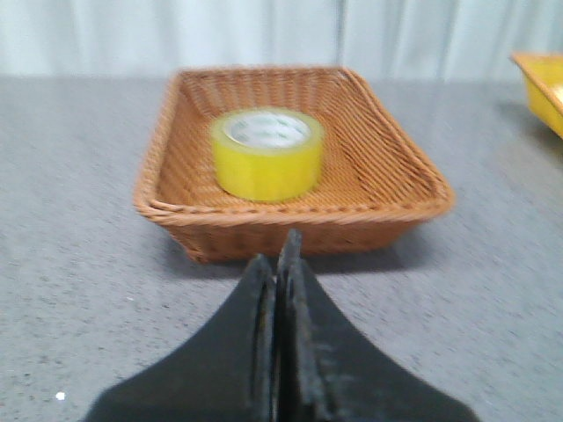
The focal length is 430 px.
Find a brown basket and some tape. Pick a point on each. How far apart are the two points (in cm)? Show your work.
Brown basket: at (380, 188), depth: about 41.0 cm
Tape: at (266, 149), depth: about 38.6 cm
Gap in the image plane: about 11.3 cm
Depth gap = 41.0 - 38.6 = 2.4 cm
Distance = sqrt(gap in the image plane^2 + depth gap^2) = sqrt(11.3^2 + 2.4^2) = 11.6 cm
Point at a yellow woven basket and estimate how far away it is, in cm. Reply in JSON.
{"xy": [542, 70], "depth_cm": 62.2}
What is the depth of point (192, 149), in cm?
48.0
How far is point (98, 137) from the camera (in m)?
0.55
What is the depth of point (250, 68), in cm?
57.8
